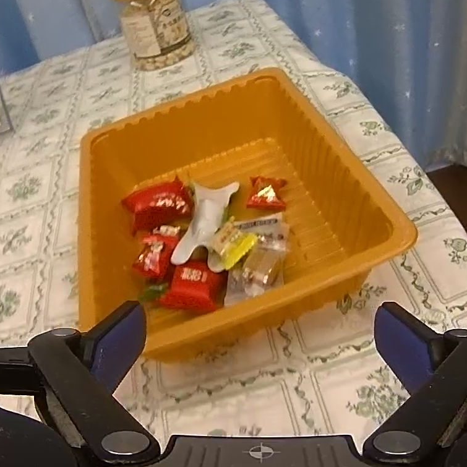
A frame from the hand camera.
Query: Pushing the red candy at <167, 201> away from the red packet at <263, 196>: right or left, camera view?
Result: Left
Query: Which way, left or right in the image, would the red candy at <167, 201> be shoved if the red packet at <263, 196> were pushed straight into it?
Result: Left
